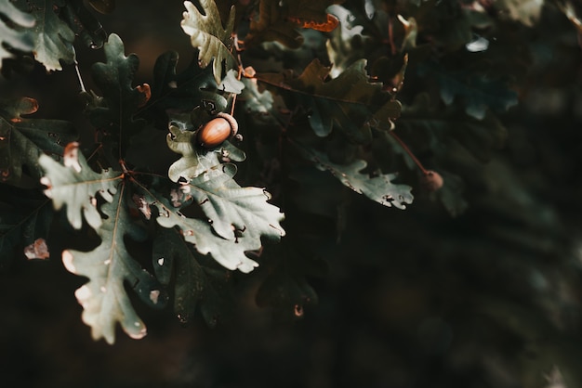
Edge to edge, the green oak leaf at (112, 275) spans 0.05 metres.
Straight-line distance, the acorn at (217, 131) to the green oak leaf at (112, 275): 0.10 metres.
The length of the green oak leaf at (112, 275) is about 0.09 metres.
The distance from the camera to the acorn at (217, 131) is 0.59 metres.
